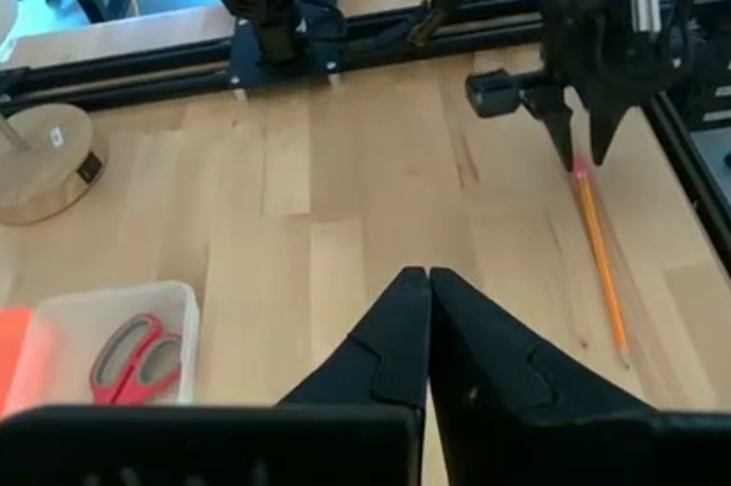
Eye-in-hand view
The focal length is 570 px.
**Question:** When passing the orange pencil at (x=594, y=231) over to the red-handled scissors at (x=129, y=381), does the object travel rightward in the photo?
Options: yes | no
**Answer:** no

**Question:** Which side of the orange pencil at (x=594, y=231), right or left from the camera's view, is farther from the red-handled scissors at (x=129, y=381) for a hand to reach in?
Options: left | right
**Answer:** right

